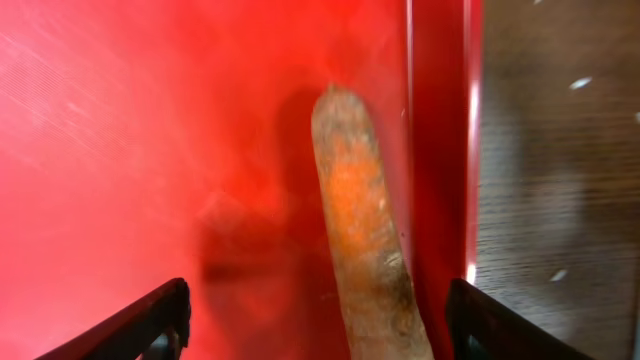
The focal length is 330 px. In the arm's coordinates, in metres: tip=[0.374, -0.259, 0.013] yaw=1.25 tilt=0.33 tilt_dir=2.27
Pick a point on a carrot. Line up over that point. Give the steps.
Carrot: at (365, 249)
Going straight down, the gripper lands at: (308, 269)
Offset right in the image ~ 0.014 m
Offset up in the image ~ 0.015 m
Image right, in the arm's axes = (cos(yaw), sin(yaw)) = (cos(1.25), sin(1.25)) = (0.315, 0.949)
Image up, in the arm's axes = (-sin(yaw), cos(yaw)) = (-0.949, 0.315)
Move = offset right * image right + offset up * image up = 0.014 * (0.315, 0.949) + 0.015 * (-0.949, 0.315) = (-0.010, 0.018) m
New position = tip + move = (0.374, -0.259) + (-0.010, 0.018) = (0.364, -0.241) m
Length of the move = sqrt((-0.010)**2 + 0.018**2) = 0.021 m
Lined up before the move (within 0.02 m)? 0.021 >= 0.02, so no
